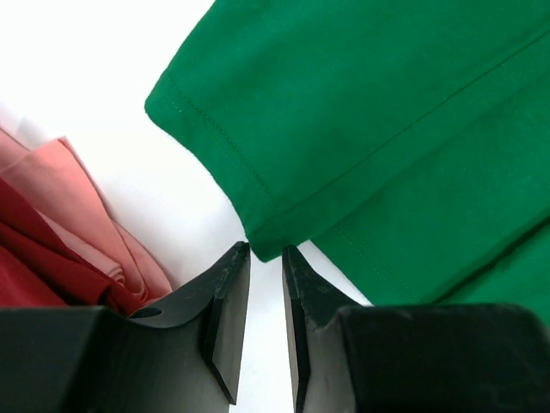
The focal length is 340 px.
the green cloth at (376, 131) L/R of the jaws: right
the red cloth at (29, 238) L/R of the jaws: left
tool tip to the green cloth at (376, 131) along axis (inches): 1.3
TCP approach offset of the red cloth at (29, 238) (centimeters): 1.9
